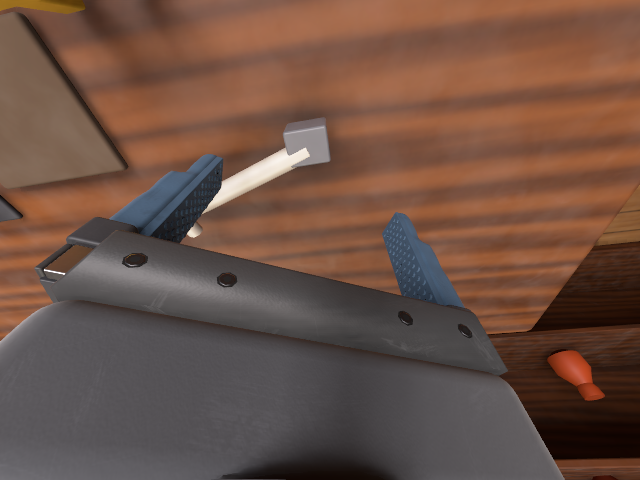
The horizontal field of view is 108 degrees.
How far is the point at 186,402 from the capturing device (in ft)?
0.123

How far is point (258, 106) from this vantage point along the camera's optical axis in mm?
176

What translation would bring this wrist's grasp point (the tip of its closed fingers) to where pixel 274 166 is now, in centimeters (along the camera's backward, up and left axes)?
(-1.8, 2.7, 2.7)

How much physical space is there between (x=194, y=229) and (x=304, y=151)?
0.126 metres

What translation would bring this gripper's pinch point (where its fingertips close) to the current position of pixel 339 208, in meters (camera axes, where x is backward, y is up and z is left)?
(-0.081, 0.005, -0.025)

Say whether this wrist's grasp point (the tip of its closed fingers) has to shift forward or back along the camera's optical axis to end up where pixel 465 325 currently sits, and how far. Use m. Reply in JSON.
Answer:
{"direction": "back", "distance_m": 0.077}

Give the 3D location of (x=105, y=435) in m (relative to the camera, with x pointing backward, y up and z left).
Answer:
(-0.032, -0.027, 0.030)

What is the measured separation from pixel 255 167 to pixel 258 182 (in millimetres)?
11

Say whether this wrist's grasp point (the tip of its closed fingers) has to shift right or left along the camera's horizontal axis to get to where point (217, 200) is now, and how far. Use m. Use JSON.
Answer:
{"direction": "left", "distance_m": 0.076}

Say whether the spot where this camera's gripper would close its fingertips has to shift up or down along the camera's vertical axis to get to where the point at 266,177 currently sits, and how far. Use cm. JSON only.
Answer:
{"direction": "up", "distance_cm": 2.1}

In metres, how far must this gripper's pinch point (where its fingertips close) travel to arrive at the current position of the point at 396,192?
0.106

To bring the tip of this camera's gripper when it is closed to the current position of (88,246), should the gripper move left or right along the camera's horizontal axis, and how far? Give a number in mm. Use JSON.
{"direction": "left", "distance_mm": 58}

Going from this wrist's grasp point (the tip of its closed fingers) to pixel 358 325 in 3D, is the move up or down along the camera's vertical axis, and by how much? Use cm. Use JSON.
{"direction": "down", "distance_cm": 4.8}

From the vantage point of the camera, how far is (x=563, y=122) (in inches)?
7.18

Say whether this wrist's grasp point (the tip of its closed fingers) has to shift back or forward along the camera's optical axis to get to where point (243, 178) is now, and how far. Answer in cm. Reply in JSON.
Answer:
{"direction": "forward", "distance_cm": 2.5}

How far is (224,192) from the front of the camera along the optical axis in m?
0.182

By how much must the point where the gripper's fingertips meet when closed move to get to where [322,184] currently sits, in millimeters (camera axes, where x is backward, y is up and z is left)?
(-65, 25, -8)

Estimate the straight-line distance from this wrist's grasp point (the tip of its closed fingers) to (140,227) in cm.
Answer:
9.3

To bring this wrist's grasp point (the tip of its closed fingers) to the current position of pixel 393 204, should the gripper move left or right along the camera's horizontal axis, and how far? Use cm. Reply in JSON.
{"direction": "right", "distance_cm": 7.7}
